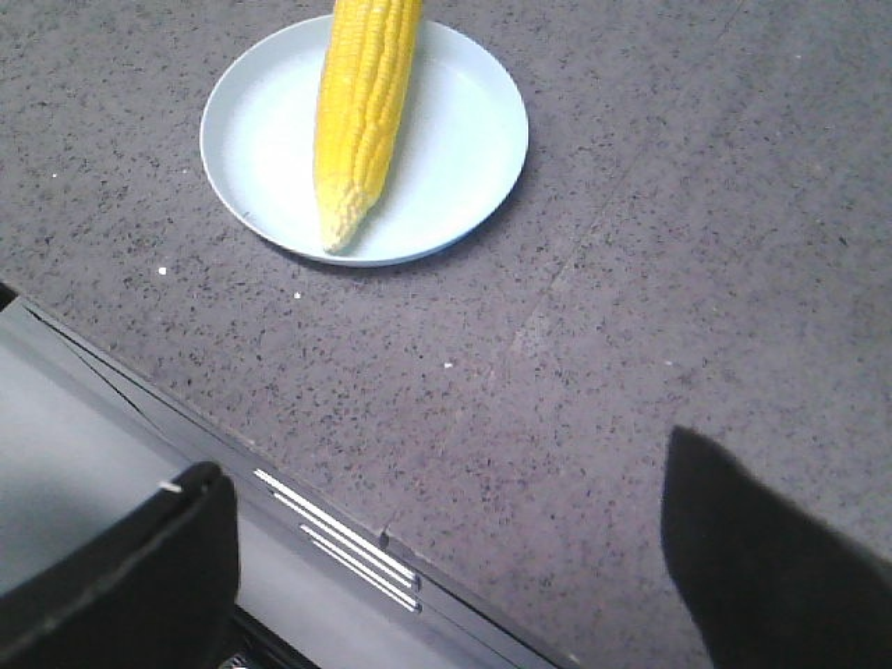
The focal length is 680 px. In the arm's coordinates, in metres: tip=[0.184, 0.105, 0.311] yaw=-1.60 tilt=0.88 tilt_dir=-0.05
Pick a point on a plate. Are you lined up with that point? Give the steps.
Plate: pixel (460, 154)
Where the gripper would land if lowered straight down: (448, 631)
Offset right in the picture ≈ 0.011 m
Offset up in the picture ≈ 0.255 m
Picture right, in the arm's axes = (cos(yaw), sin(yaw)) = (cos(-1.60), sin(-1.60)) = (-0.029, -1.000)
Picture up, in the arm's axes = (-sin(yaw), cos(yaw)) = (1.000, -0.029)
Move = offset right × picture right + offset up × picture up = 0.011 × (-0.029, -1.000) + 0.255 × (1.000, -0.029) = (0.255, -0.018) m
Goal = tip + move = (0.184, 0.105) + (0.255, -0.018) = (0.439, 0.087) m
Distance to move = √(0.255² + (-0.018)²) = 0.256 m
Lined up (within 0.02 m)? 0.256 ≥ 0.02, so no
